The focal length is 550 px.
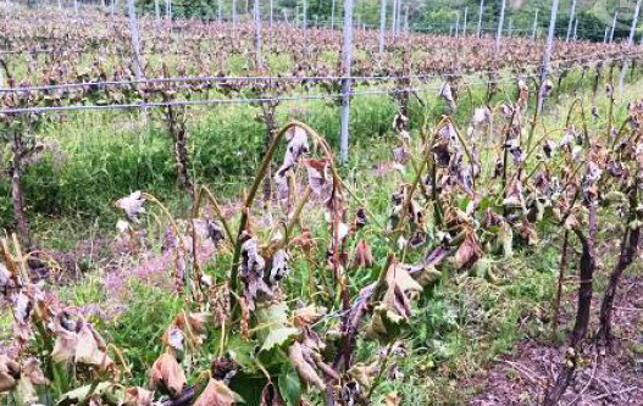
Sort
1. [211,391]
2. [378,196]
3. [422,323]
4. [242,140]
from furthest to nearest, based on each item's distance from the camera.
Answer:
1. [242,140]
2. [378,196]
3. [422,323]
4. [211,391]

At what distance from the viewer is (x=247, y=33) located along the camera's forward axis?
17.6m

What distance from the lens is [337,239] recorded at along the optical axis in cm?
92

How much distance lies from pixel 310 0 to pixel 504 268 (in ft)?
125

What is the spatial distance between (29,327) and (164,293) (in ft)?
6.29

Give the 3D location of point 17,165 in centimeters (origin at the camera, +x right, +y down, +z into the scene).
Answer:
(-207, -26, 372)

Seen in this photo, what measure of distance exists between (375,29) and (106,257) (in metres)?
26.9

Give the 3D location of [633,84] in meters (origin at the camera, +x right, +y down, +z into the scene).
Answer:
(7.41, -2.81, 13.20)

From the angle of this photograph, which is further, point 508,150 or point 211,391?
point 508,150

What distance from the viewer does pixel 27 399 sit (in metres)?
0.83

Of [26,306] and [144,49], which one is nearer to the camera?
[26,306]

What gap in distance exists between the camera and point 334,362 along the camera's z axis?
1.12 meters

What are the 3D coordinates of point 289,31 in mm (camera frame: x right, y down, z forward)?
(-1159, -6276, 20117)

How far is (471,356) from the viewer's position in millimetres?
2770

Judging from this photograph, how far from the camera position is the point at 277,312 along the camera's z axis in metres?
0.92

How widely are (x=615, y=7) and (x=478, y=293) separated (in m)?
21.8

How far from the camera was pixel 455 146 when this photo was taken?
4.27 feet

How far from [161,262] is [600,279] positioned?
2721 mm

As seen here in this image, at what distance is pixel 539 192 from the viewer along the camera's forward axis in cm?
174

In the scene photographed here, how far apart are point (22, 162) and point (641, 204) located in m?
4.15

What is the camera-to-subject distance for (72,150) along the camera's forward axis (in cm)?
504

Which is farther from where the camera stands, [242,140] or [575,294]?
[242,140]

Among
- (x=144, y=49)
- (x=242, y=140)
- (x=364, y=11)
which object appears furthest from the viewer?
(x=364, y=11)
